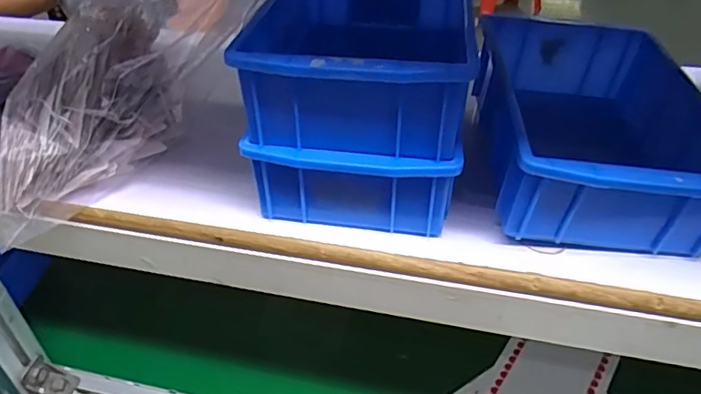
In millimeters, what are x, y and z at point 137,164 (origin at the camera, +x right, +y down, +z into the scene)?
(-159, -25, 400)

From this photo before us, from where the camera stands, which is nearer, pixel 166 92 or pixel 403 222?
pixel 403 222

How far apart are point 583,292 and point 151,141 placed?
12.36 inches

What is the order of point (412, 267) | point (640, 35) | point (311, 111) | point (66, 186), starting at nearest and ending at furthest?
1. point (311, 111)
2. point (412, 267)
3. point (66, 186)
4. point (640, 35)

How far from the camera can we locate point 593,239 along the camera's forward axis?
1.112ft

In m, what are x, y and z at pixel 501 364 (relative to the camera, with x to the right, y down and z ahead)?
(0.146, 0.163, 0.545)

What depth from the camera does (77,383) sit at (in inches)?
20.67

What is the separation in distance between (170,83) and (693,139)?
36.3 cm

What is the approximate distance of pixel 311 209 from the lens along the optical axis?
0.35 meters

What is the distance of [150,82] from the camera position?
391 millimetres

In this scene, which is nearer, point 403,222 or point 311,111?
point 311,111

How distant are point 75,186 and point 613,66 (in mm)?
428

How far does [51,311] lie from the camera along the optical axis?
0.70 meters

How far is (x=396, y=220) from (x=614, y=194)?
0.12m

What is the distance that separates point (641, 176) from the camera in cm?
29.4

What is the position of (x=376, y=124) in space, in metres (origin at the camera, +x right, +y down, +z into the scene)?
(0.014, -0.040, 0.303)

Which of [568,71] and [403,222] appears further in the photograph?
[568,71]

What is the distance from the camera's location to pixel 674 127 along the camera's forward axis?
0.38m

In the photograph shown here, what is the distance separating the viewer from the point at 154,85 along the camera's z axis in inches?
15.55

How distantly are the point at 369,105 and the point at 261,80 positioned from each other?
0.06 m

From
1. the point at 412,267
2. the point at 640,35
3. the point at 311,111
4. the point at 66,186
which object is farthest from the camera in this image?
the point at 640,35

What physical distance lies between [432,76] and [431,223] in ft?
0.34

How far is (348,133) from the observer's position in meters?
0.31
